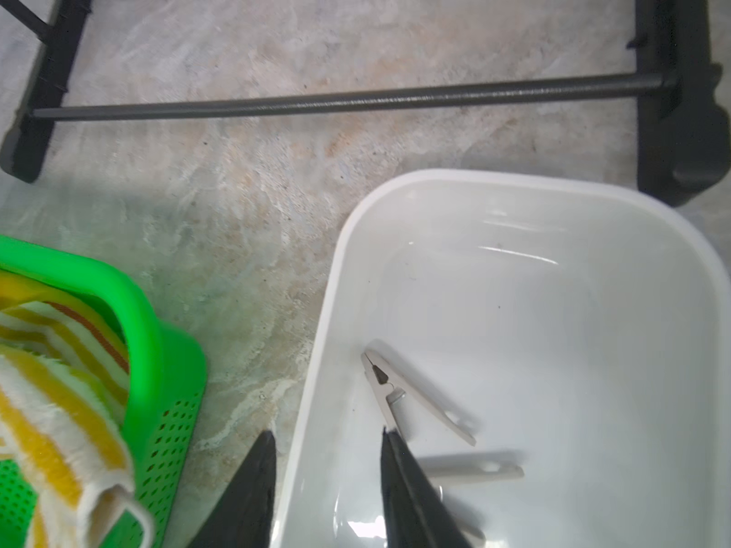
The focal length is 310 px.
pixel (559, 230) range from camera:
17.8cm
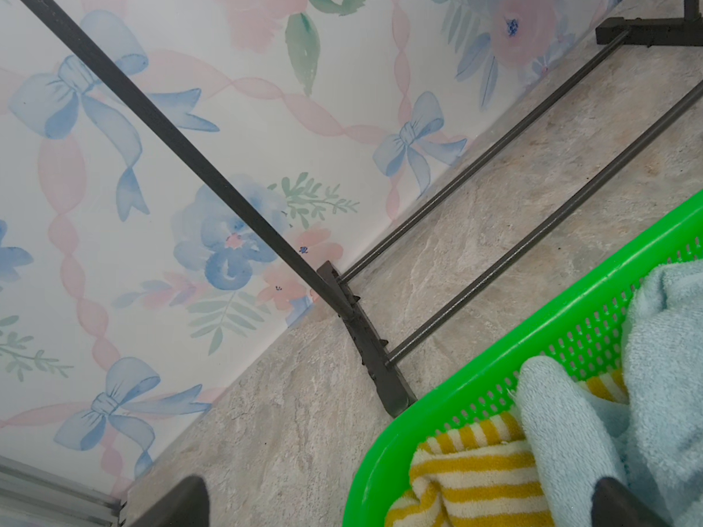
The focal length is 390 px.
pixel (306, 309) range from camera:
61.5cm
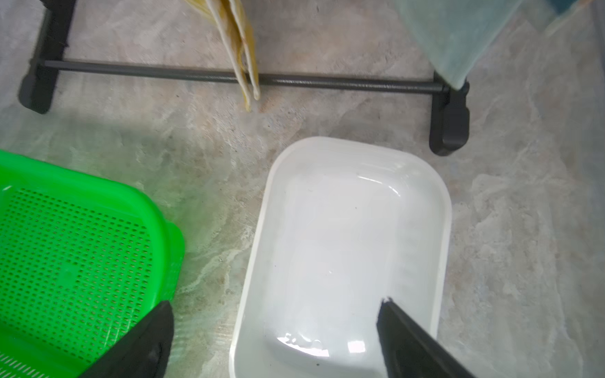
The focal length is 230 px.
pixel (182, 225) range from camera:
28.8cm
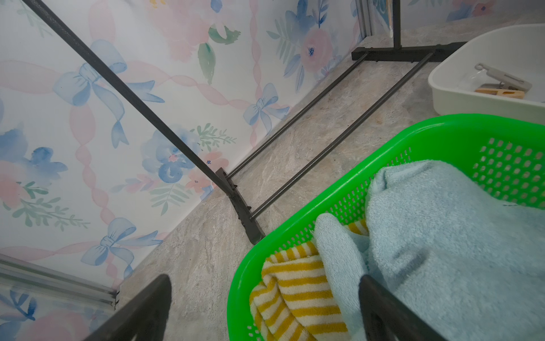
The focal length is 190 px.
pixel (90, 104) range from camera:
41.1cm
